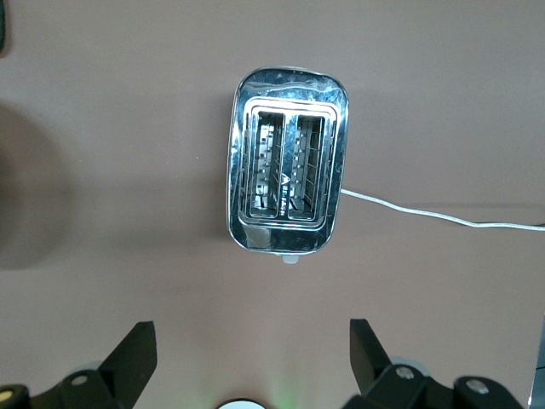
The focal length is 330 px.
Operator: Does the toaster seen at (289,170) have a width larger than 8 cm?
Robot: Yes
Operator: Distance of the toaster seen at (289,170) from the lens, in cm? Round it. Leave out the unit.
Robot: 44
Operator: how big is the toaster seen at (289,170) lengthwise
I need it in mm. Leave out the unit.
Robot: 242
